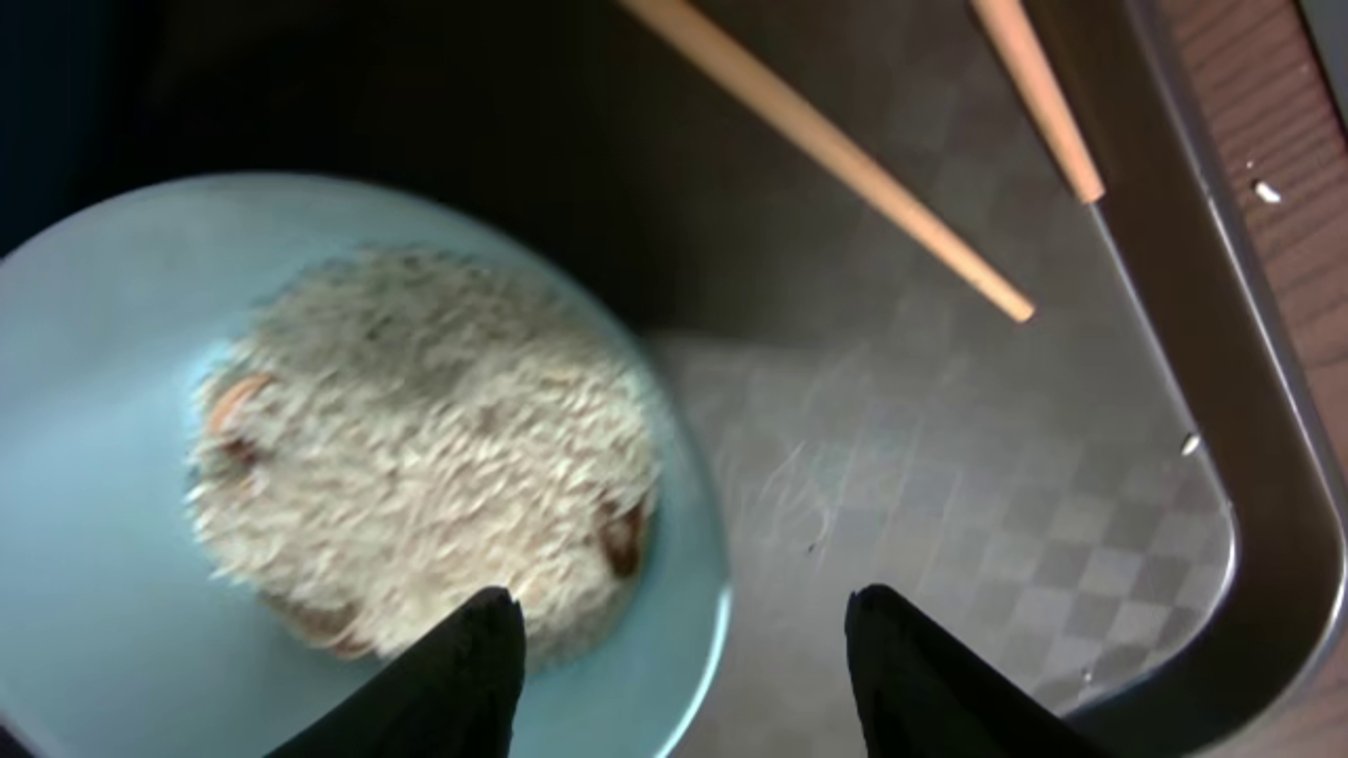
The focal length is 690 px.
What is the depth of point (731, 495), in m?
0.151
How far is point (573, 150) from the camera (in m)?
0.128
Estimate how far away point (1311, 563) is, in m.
0.145
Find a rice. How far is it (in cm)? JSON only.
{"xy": [424, 453], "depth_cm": 13.4}
